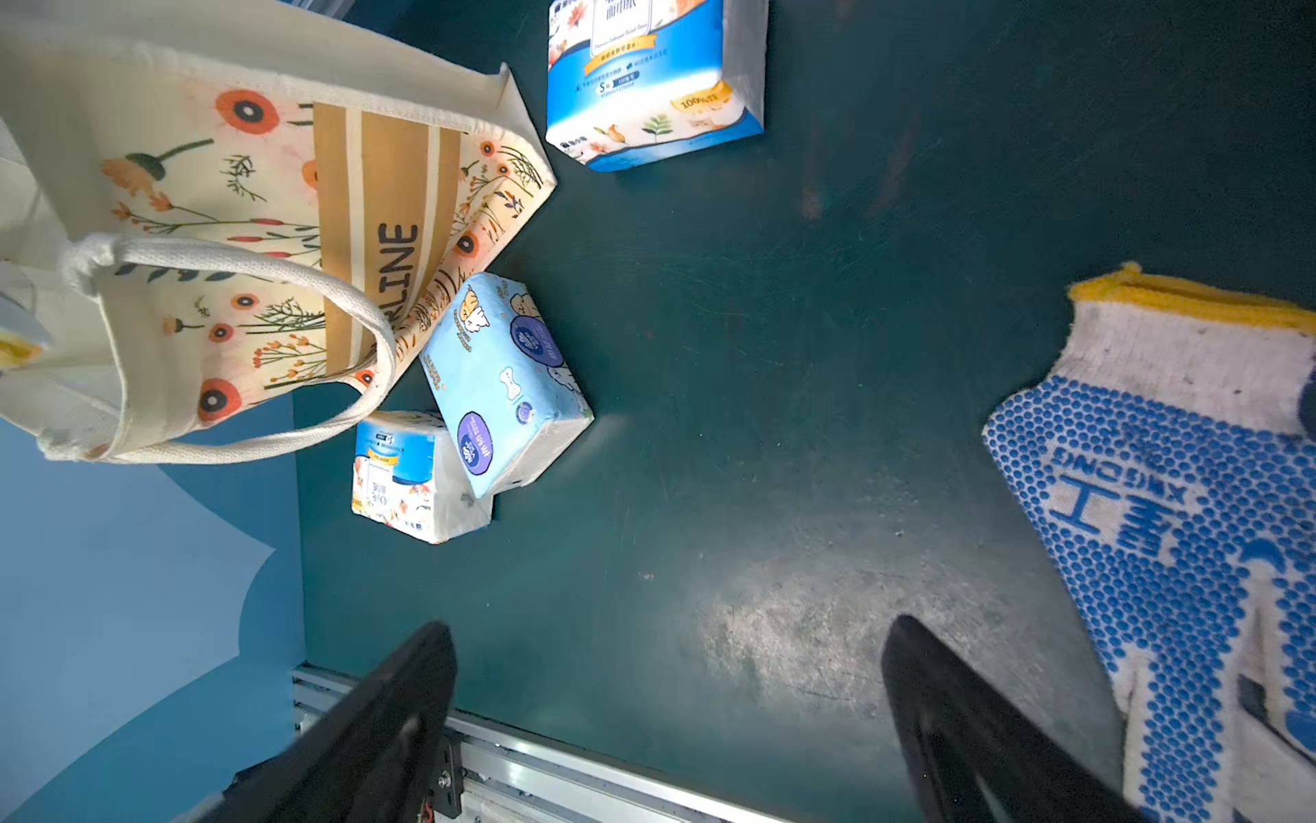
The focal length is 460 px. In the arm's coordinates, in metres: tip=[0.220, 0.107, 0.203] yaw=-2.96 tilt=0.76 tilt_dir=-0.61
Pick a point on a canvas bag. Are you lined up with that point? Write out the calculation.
Canvas bag: pixel (215, 180)
Going straight down, the gripper lands at: (855, 506)
Gap right in the picture: about -0.303 m
Gap up in the picture: about 0.172 m
Picture right, in the arm's axes = (cos(yaw), sin(yaw)) = (cos(-2.96), sin(-2.96)) = (-0.984, -0.181)
Picture up, in the arm's axes = (-sin(yaw), cos(yaw)) = (0.181, -0.984)
Move = gap right * picture right + gap up * picture up = -0.303 * (-0.984, -0.181) + 0.172 * (0.181, -0.984) = (0.329, -0.114) m
New position = tip + move = (0.220, 0.107) + (0.329, -0.114) = (0.549, -0.007) m
Length of the move = sqrt(0.329^2 + (-0.114)^2) = 0.348 m
Lined up (within 0.02 m)? 0.348 >= 0.02, so no
